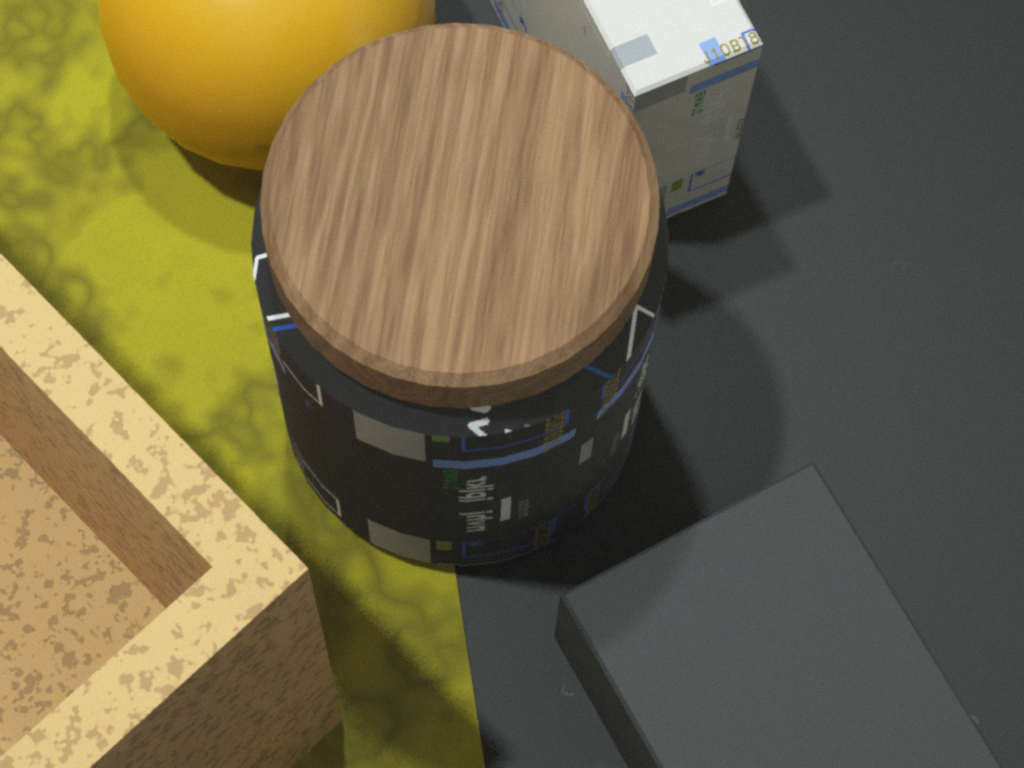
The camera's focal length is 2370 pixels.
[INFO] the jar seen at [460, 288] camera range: 425 mm.
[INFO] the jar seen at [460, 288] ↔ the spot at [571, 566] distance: 118 mm.
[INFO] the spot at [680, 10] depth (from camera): 489 mm.
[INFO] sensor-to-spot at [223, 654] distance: 399 mm.
